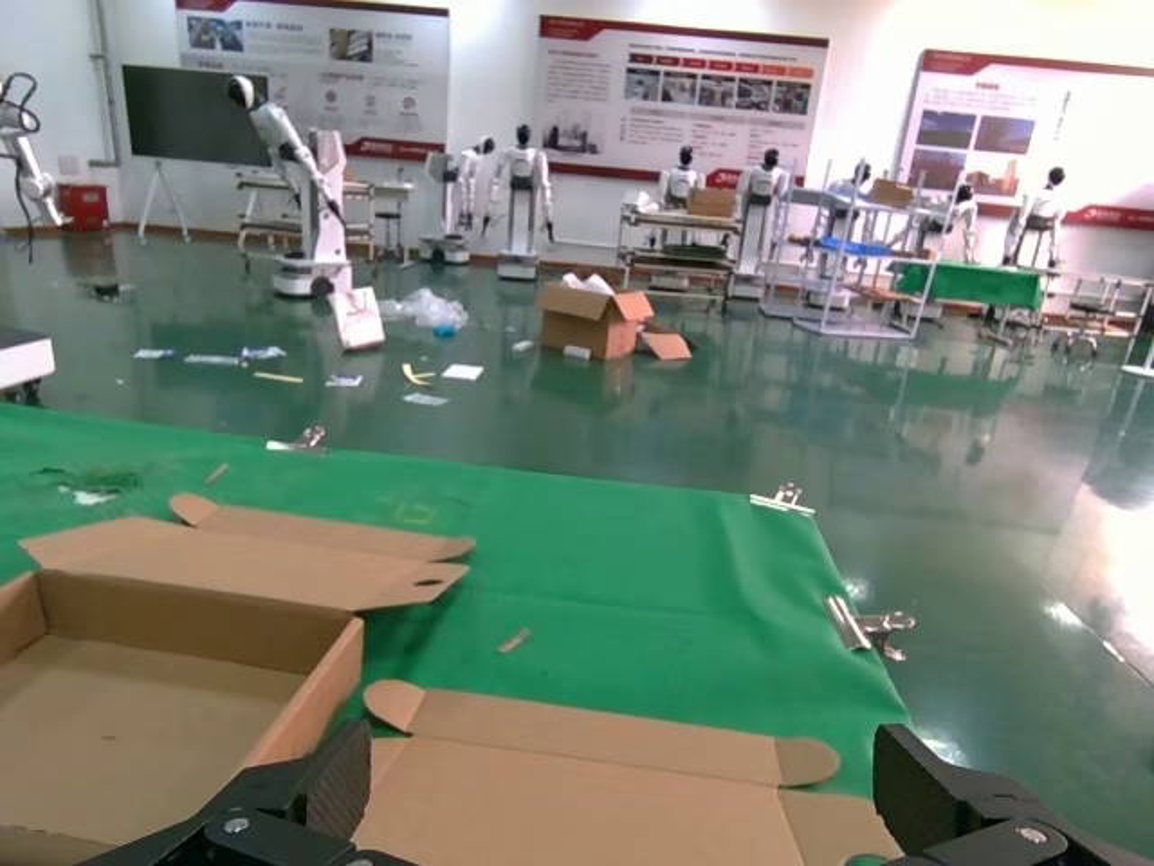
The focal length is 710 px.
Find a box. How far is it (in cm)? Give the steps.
Location: (583, 320)
Endpoints: (543, 316), (638, 327)
Apparent size = √((638 − 543)² + (327 − 316)²) = 96 px
Actual size ≈ 63.3 cm
Depth = focal length × actual size ÷ apparent size = 710 × 63.3 ÷ 96 = 468.2 cm
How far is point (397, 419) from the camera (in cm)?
328.4
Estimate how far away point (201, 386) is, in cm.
350.1
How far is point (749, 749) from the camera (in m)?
0.465
